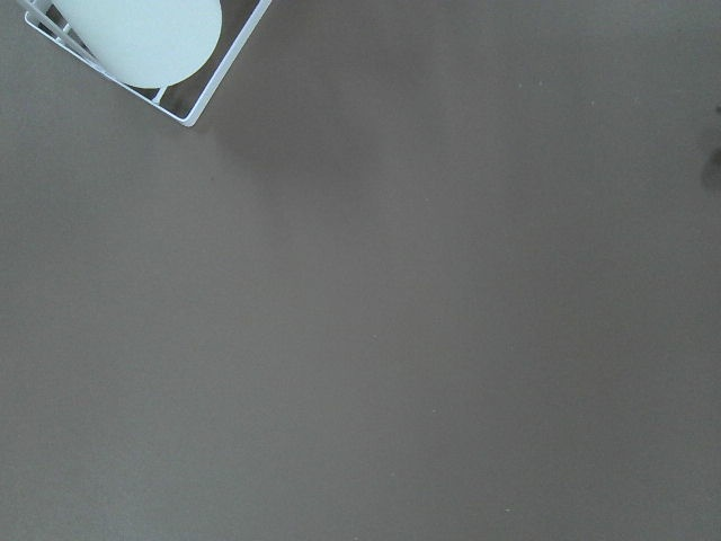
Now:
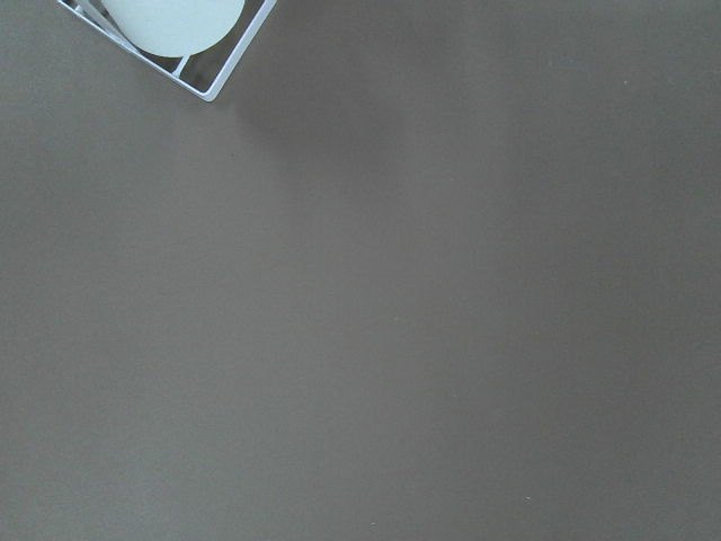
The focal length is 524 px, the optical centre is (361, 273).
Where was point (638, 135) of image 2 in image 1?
[606, 154]
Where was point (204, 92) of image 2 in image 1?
[184, 118]
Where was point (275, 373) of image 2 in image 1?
[257, 392]
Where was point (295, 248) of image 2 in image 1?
[275, 269]
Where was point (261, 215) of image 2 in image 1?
[242, 237]
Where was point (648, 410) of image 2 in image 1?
[623, 421]
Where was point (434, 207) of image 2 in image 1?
[410, 227]
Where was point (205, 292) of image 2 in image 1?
[187, 313]
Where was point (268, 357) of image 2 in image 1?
[250, 377]
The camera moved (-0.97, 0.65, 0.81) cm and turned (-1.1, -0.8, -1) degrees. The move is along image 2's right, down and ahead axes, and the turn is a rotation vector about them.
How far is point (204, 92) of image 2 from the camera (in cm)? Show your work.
Same point in image 1: (184, 118)
Lens distortion: small
With the camera's turn undone = (184, 118) rotated by (1.1, 0.8, 1) degrees = (194, 105)
Parallax in y = 105 - 92 = 13 px
Pixels from centre = 105 - 273 = -168 px
Depth = (focal length · move down - pixels from centre · move ahead) / parallax = (524 · 0.65 - (-168) · 0.81) / 13 = (340.6 - (-136.08)) / 13 = 476.68 / 13 = 36.7 cm
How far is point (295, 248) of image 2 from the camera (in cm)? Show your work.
Same point in image 1: (275, 269)
Lens distortion: small
With the camera's turn undone = (275, 269) rotated by (1.1, 0.8, 1) degrees = (283, 258)
Parallax in x = 283 - 295 = -12 px
Pixels from centre = 283 - 361 = -78 px
Depth = (focal length · move right - pixels from centre · move ahead) / parallax = (524 · (-0.97) - (-78) · 0.81) / (-12) = (-508.28 - (-63.18)) / (-12) = -445.1 / (-12) = 37.1 cm
